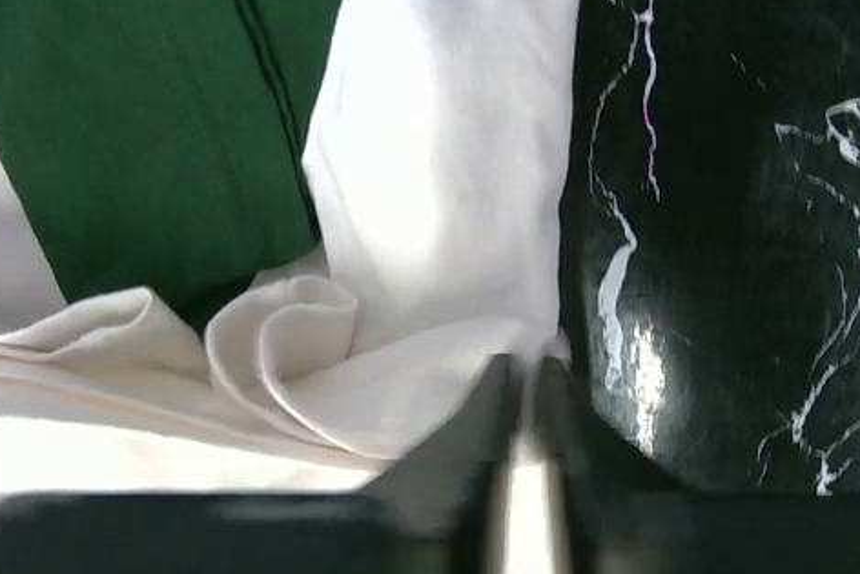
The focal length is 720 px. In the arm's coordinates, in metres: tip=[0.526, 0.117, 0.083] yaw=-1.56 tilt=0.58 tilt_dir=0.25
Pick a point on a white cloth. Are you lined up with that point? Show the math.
White cloth: pixel (436, 155)
Spot straight below the gripper: (551, 302)
Gap right in the image: about -0.028 m
Gap up in the image: about 0.039 m
Image right, in the arm's axes = (cos(yaw), sin(yaw)) = (cos(-1.56), sin(-1.56)) = (0.011, -1.000)
Image up, in the arm's axes = (-sin(yaw), cos(yaw)) = (1.000, 0.011)
Move = gap right * image right + gap up * image up = -0.028 * (0.011, -1.000) + 0.039 * (1.000, 0.011) = (0.039, 0.028) m
Target = tip + move = (0.526, 0.117) + (0.039, 0.028) = (0.565, 0.145) m
Distance to move = sqrt(0.039^2 + 0.028^2) = 0.048 m
Lined up (within 0.02 m)? 0.048 >= 0.02, so no
